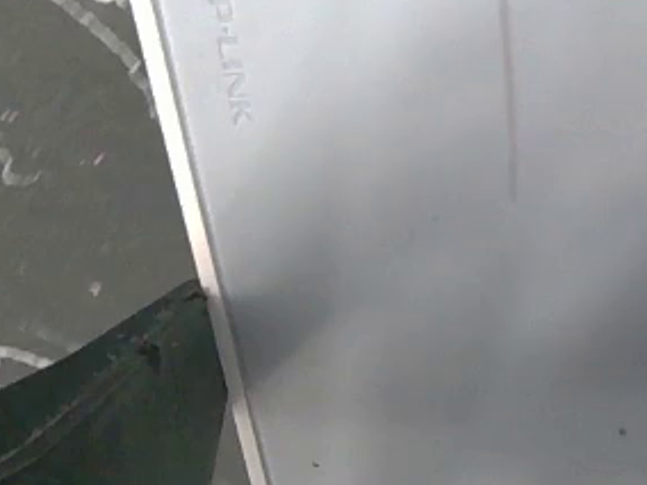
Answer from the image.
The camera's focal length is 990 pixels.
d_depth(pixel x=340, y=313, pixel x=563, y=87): 2.4 cm
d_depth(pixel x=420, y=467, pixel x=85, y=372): 3.6 cm
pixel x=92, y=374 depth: 11.1 cm
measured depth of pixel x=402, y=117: 12.0 cm
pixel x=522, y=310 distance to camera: 13.1 cm
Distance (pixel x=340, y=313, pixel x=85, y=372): 3.8 cm
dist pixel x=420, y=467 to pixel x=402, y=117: 5.6 cm
